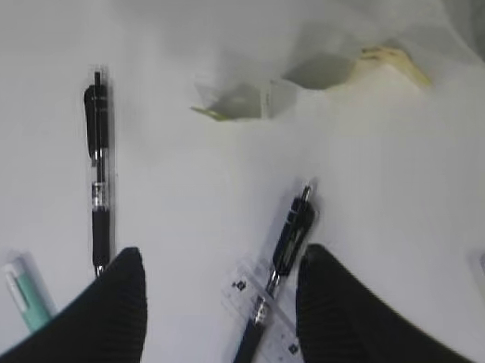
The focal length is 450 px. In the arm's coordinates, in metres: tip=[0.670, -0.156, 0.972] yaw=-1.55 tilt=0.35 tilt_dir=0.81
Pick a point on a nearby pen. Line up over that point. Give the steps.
Nearby pen: at (277, 282)
Where the gripper would land: (282, 155)
Offset right in the image ≈ 0.000 m
Offset up in the image ≈ -0.081 m
Image right, in the arm's axes = (cos(yaw), sin(yaw)) = (cos(-1.55), sin(-1.55)) = (0.021, -1.000)
Image up, in the arm's axes = (-sin(yaw), cos(yaw)) = (1.000, 0.021)
Move = offset right × image right + offset up × image up = 0.000 × (0.021, -1.000) + (-0.081) × (1.000, 0.021) = (-0.081, -0.002) m
New position = tip + move = (0.670, -0.156) + (-0.081, -0.002) = (0.589, -0.158) m
Distance to move = √((-0.081)² + (-0.002)²) = 0.081 m
Lined up to begin with (within 0.02 m)? 0.081 ≥ 0.02, so no
